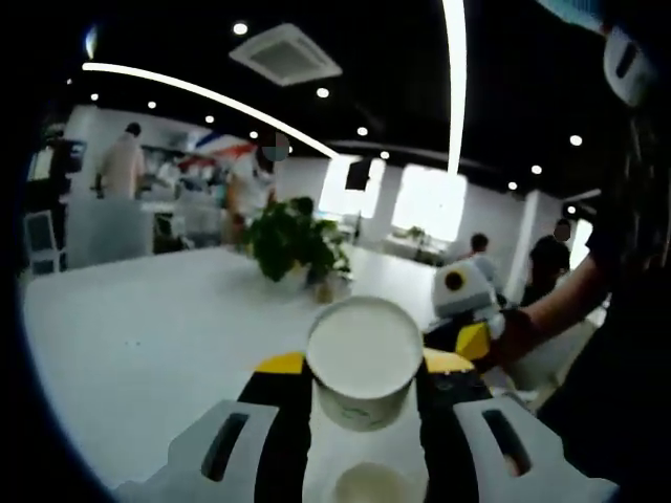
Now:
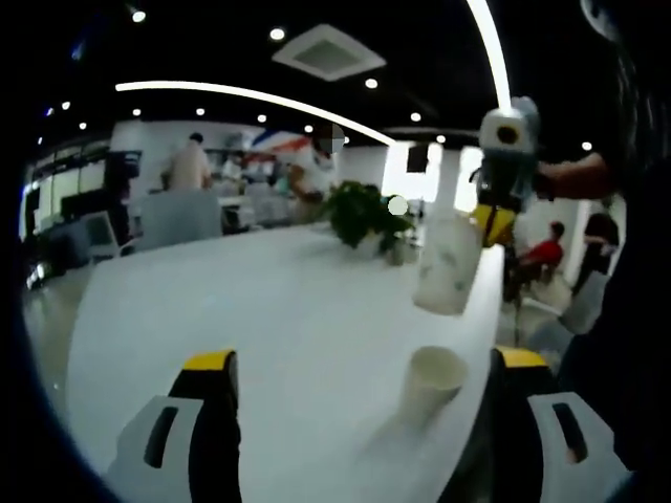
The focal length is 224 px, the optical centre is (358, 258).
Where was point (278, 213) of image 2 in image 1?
[210, 224]
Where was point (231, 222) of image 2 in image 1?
[163, 232]
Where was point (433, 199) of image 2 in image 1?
[371, 217]
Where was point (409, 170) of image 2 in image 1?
[348, 186]
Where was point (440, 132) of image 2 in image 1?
[385, 148]
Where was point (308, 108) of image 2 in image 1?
[257, 113]
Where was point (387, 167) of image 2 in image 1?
[327, 181]
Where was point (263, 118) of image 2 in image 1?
[211, 119]
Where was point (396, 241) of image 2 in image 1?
[326, 274]
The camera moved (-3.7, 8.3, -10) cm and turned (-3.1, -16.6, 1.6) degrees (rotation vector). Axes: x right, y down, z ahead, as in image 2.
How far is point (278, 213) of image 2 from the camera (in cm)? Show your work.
In image 1: (210, 224)
Lens distortion: too large to triangulate
Depth by eye ≈ 268.7 cm
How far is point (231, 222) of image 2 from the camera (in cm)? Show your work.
In image 1: (163, 232)
Lens distortion: too large to triangulate
Depth by eye ≈ 249.7 cm
